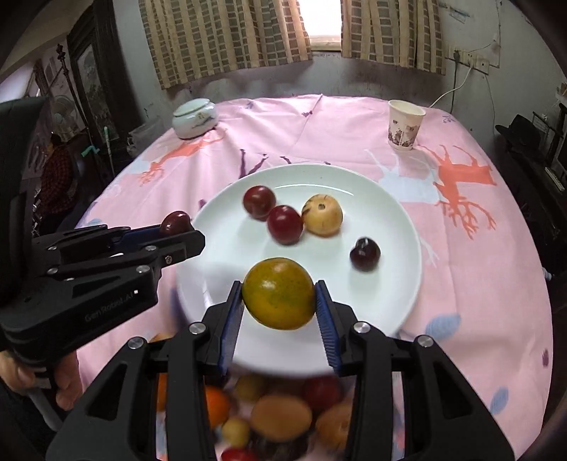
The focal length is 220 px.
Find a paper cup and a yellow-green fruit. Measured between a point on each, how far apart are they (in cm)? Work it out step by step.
Paper cup: pixel (406, 116), depth ≈ 28.4 cm
Yellow-green fruit: pixel (278, 290), depth ≈ 10.3 cm
Difference across the image ≈ 30.8 cm
Depth difference = 28.4 - 10.3 = 18.1 cm
Total distance = √(difference across the image² + depth difference²) = √(30.8² + 18.1²) = 35.7 cm
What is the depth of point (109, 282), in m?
0.067
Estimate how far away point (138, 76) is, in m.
0.996
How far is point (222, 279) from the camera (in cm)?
22.6
